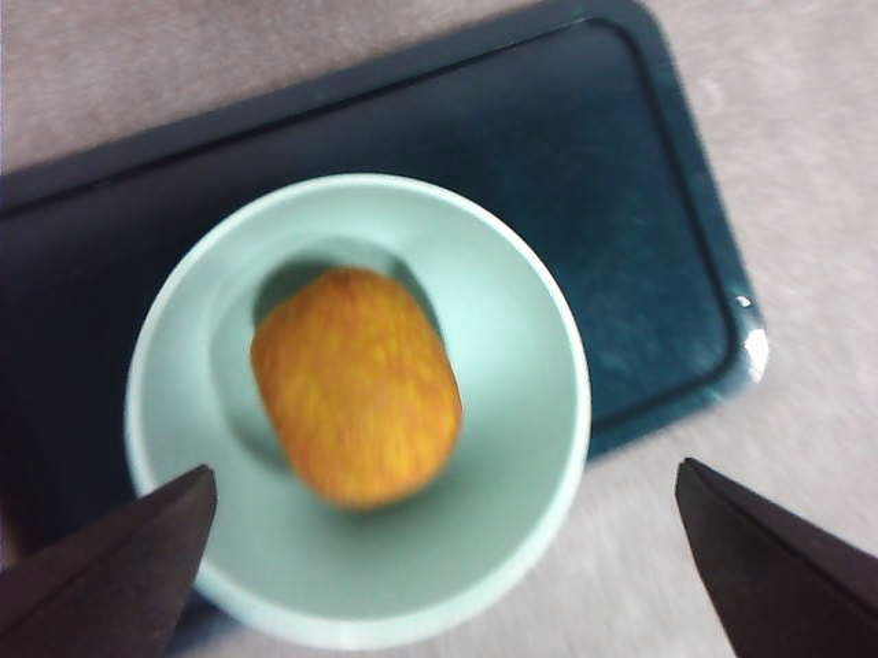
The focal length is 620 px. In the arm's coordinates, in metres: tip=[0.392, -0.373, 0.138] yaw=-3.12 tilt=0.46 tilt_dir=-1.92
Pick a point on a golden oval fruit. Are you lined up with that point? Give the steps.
Golden oval fruit: pixel (357, 387)
Spot straight below the gripper: (418, 445)
Offset right in the image: about -0.018 m
Offset up in the image: about 0.017 m
Image right, in the arm's axes = (cos(yaw), sin(yaw)) = (cos(-3.12), sin(-3.12)) = (-1.000, -0.022)
Image up, in the arm's axes = (-sin(yaw), cos(yaw)) = (0.022, -1.000)
Move = offset right * image right + offset up * image up = -0.018 * (-1.000, -0.022) + 0.017 * (0.022, -1.000) = (0.018, -0.017) m
Target = tip + move = (0.392, -0.373) + (0.018, -0.017) = (0.410, -0.390) m
Distance to move = sqrt(0.018^2 + (-0.017)^2) = 0.025 m
Lined up (within 0.02 m)? 0.025 >= 0.02, so no
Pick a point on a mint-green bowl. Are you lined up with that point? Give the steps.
Mint-green bowl: pixel (528, 309)
Spot straight below the gripper: (418, 445)
Offset right in the image: about 0.034 m
Offset up in the image: about 0.041 m
Image right, in the arm's axes = (cos(yaw), sin(yaw)) = (cos(-3.12), sin(-3.12)) = (-1.000, -0.022)
Image up, in the arm's axes = (-sin(yaw), cos(yaw)) = (0.022, -1.000)
Move = offset right * image right + offset up * image up = 0.034 * (-1.000, -0.022) + 0.041 * (0.022, -1.000) = (-0.033, -0.042) m
Target = tip + move = (0.392, -0.373) + (-0.033, -0.042) = (0.359, -0.415) m
Distance to move = sqrt((-0.033)^2 + (-0.042)^2) = 0.053 m
Lined up (within 0.02 m)? 0.053 >= 0.02, so no
